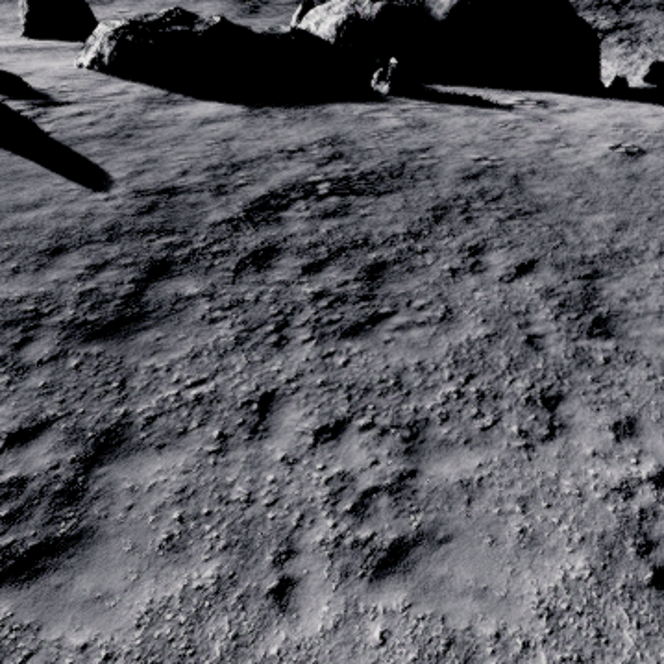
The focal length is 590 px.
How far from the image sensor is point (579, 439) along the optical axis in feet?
27.2

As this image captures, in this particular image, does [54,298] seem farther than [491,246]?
No

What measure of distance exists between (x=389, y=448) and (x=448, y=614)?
2.24 metres

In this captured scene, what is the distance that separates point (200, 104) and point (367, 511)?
52.1 ft

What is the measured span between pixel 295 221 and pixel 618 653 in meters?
9.40

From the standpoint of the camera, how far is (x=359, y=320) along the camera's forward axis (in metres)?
10.1

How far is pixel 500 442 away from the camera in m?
8.17

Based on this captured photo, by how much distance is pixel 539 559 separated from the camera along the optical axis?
22.5 ft

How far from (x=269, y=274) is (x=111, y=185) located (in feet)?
17.0

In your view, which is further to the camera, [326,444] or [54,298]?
[54,298]

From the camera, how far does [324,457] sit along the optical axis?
7.81 m

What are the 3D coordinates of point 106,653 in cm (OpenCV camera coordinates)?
(-223, 315, 575)

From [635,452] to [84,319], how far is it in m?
8.54

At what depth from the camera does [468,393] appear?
8892 mm

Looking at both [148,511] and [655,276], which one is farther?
[655,276]

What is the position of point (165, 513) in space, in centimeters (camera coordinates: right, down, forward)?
(-201, 216, 702)

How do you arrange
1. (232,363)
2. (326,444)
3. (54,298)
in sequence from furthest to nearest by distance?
(54,298) > (232,363) > (326,444)

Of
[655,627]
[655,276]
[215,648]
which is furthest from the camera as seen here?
[655,276]

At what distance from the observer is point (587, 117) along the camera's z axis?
19827 mm

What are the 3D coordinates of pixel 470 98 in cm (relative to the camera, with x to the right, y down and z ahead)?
(501, -855, 2179)

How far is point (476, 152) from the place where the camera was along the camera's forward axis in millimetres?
16239

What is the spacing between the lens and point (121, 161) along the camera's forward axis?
570 inches

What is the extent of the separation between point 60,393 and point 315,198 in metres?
7.43
